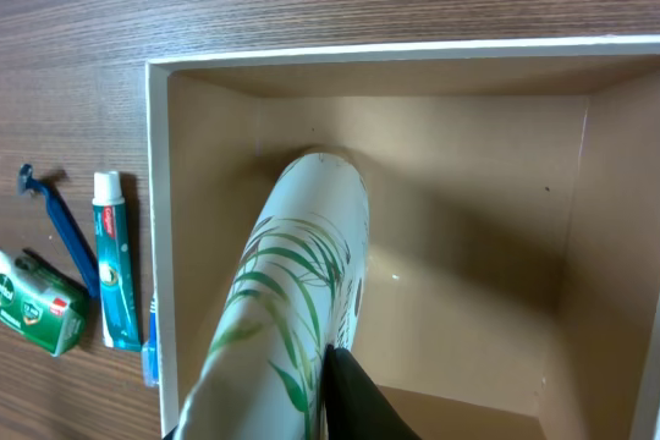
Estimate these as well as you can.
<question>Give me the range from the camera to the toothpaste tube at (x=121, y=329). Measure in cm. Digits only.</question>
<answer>31.2</answer>
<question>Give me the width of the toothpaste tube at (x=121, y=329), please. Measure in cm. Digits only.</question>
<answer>2.3</answer>
